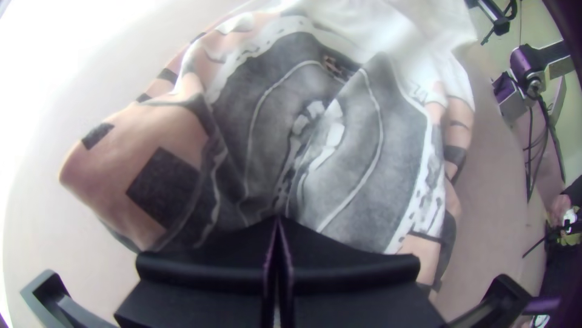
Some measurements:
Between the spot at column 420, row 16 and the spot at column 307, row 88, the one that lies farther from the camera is the spot at column 420, row 16.
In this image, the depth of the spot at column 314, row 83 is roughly 11 centimetres.
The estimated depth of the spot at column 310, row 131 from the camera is 11 centimetres.
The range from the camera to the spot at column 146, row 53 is 12 centimetres.
